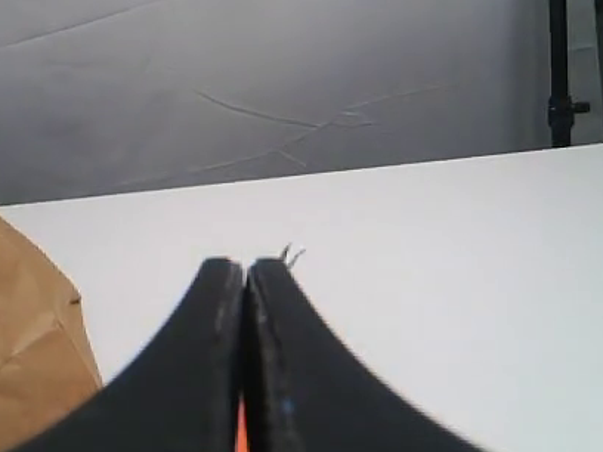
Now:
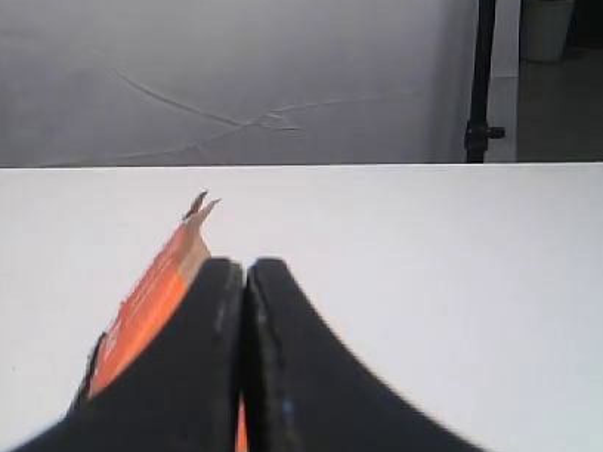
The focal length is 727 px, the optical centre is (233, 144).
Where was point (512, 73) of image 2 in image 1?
[590, 43]
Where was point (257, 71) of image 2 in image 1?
[328, 72]
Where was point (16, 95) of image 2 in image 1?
[101, 120]
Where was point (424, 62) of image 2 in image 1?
[497, 44]
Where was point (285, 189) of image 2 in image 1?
[367, 194]
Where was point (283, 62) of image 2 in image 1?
[352, 60]
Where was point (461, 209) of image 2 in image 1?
[547, 198]
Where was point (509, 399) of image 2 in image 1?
out of view
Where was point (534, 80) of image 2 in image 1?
out of view
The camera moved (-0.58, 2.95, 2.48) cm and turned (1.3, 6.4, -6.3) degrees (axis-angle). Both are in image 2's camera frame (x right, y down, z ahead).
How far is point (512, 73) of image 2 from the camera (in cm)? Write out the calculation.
Same point in image 1: (590, 43)
Lens distortion: small
Without the rotation = (590, 43) rotated by (-1.3, -6.4, 6.3) degrees = (501, 98)
Shift in y = 98 - 73 = 25 px
Pixels from centre = 98 - 144 = -46 px
Depth = (focal length * move down - pixels from centre * move ahead) / shift = (727 * 2.95 - (-46) * 2.48) / 25 = (2144.65 - (-114.08)) / 25 = 2258.73 / 25 = 90.3 cm
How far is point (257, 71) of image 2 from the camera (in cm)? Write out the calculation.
Same point in image 1: (328, 72)
Lens distortion: small
Without the rotation = (328, 72) rotated by (-1.3, -6.4, 6.3) degrees = (253, 95)
Shift in y = 95 - 71 = 24 px
Pixels from centre = 95 - 144 = -49 px
Depth = (focal length * move down - pixels from centre * move ahead) / shift = (727 * 2.95 - (-49) * 2.48) / 24 = (2144.65 - (-121.52)) / 24 = 2266.17 / 24 = 94.4 cm
